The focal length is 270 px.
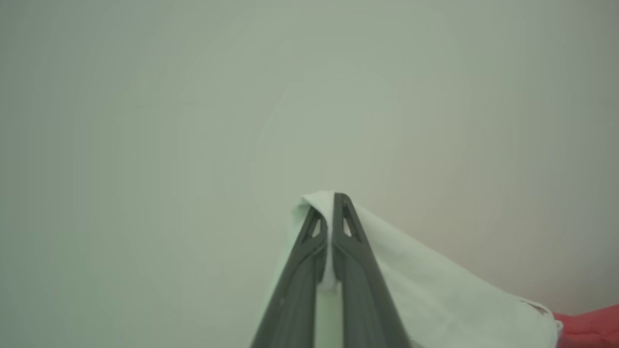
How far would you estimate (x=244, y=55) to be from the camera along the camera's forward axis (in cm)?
28.8

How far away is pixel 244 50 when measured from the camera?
288 mm

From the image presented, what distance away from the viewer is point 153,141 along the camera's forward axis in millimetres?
282

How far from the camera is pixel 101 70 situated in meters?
0.277

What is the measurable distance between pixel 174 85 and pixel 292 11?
0.142 m

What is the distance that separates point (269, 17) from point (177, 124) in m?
0.145

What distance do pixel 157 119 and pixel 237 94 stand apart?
0.083 metres

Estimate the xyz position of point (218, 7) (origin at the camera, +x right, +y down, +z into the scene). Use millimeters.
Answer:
(-91, -168, 285)

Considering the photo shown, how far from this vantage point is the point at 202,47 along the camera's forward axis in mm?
283

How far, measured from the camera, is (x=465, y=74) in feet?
1.107

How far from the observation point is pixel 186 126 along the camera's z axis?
286 mm

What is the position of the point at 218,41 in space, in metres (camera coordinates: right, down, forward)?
(-0.091, -0.134, 0.284)

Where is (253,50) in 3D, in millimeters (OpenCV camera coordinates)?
(-57, -127, 289)

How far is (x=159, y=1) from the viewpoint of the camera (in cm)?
28.0

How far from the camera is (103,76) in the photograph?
27.7 centimetres
